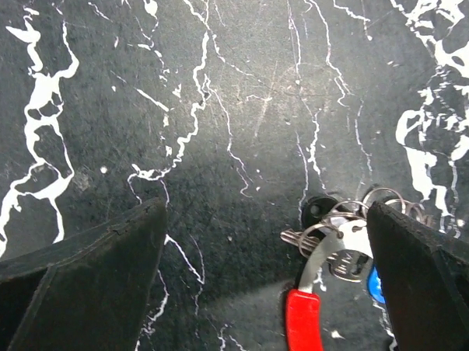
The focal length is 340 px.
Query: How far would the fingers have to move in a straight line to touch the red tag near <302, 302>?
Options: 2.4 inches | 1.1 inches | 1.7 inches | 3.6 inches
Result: 2.4 inches
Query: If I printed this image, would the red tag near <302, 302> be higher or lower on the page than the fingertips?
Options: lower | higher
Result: lower
